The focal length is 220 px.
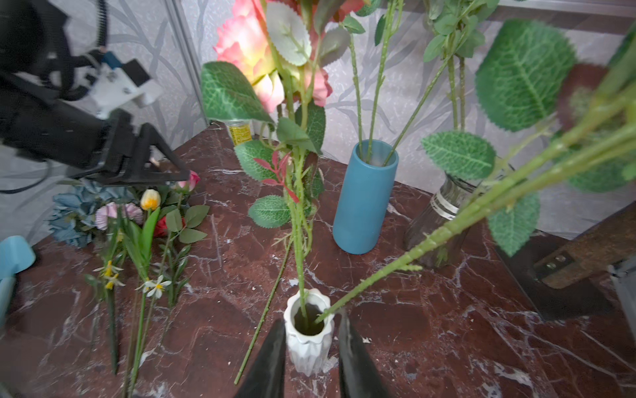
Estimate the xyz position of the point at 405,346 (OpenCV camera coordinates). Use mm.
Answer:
(158, 227, 373)

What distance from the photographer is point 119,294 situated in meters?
0.425

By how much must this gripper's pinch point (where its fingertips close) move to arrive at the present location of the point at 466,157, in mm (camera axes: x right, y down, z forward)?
(67, -68, 1)

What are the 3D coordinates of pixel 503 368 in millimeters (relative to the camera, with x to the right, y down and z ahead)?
(310, 249, 356)

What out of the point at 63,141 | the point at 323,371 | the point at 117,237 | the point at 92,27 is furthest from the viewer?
the point at 92,27

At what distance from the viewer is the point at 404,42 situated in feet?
1.502

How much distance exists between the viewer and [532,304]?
41.8 centimetres

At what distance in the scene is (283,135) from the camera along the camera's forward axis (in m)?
0.139

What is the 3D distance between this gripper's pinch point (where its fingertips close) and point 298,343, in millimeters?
165

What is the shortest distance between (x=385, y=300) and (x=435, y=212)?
0.177m

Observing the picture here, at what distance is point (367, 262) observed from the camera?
0.471 metres

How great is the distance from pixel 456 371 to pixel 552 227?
0.436 m

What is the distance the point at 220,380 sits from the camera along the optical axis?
342mm

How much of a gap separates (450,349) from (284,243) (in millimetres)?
349

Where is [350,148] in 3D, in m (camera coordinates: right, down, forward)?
(0.120, -0.147, 0.673)

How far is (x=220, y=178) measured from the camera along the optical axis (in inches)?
24.92

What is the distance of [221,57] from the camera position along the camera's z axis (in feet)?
0.411

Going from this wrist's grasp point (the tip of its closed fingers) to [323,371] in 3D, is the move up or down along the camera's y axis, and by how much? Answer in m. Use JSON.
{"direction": "down", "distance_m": 0.200}

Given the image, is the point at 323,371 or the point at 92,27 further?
the point at 92,27

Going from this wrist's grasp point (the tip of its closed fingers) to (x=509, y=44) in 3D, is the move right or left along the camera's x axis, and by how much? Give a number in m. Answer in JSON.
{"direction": "right", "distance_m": 0.068}

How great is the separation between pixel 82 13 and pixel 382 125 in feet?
2.394

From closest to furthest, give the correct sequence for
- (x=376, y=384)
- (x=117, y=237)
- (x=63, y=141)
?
(x=376, y=384)
(x=63, y=141)
(x=117, y=237)

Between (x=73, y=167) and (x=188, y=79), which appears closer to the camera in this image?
(x=73, y=167)

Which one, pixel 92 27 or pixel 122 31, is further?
pixel 122 31

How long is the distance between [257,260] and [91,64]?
0.367m

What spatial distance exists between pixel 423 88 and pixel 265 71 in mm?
485

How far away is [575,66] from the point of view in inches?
3.00
